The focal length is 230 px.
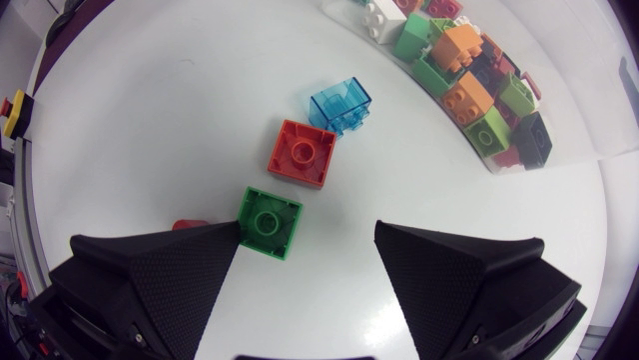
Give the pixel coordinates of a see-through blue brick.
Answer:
(339,105)

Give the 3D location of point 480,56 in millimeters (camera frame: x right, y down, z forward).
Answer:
(101, -66, 94)

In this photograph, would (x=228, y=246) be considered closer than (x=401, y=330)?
Yes

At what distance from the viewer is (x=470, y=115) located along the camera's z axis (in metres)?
0.136

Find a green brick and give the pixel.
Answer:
[270,222]

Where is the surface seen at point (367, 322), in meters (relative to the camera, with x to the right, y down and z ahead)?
(0.038, 0.103, 0.123)

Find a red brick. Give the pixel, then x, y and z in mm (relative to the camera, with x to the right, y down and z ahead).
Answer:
(303,153), at (-4, -9, 134)

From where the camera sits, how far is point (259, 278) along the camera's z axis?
0.422 ft

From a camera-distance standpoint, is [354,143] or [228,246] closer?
[228,246]

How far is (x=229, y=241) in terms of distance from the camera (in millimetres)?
91

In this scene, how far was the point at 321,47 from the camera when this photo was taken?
0.556ft

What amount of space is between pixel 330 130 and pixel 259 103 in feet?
0.197

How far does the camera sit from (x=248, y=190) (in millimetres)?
122

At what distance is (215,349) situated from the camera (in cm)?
11.4

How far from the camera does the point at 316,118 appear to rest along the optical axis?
137 millimetres

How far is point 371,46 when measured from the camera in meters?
0.172

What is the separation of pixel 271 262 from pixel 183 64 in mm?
178

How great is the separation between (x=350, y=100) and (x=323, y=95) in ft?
0.053

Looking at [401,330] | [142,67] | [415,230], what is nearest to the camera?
[415,230]

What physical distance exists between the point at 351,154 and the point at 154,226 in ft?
0.493
